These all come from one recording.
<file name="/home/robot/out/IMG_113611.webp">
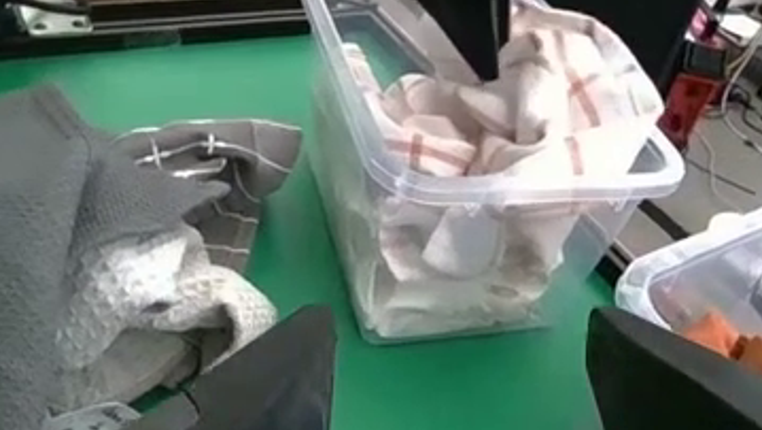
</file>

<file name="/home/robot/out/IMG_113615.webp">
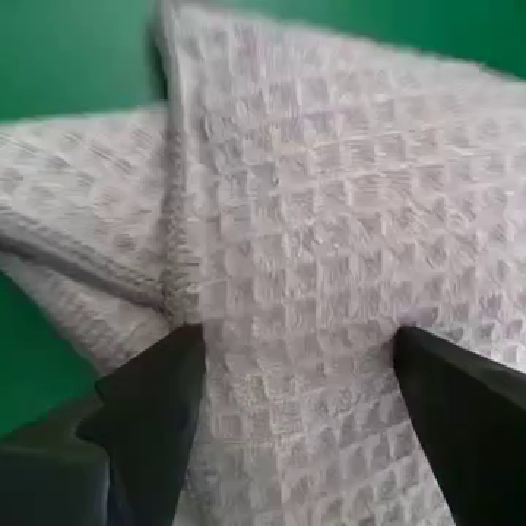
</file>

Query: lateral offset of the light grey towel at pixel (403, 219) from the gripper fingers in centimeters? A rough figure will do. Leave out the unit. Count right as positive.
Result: +2
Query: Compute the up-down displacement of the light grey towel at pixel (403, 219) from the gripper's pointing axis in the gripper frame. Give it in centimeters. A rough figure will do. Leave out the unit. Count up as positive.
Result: +3
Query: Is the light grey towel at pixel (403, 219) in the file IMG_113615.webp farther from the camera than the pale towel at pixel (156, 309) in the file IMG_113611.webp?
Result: no
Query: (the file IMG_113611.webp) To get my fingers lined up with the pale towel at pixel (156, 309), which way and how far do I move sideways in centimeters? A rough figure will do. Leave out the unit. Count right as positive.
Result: -12
